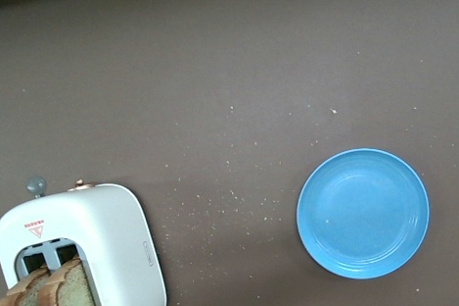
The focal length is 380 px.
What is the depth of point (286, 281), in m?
0.607
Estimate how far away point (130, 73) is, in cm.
57.0
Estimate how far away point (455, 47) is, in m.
0.560
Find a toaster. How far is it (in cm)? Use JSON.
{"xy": [92, 221], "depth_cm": 44.3}
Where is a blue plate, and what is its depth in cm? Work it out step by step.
Pixel: (363, 211)
Opposite edges: (297, 214), (429, 214)
Span in pixels = 429 - 297 = 132 px
Real span ≈ 19.8 cm
Depth = focal length * real span / span in pixels = 380 * 19.8 / 132 = 57.0 cm
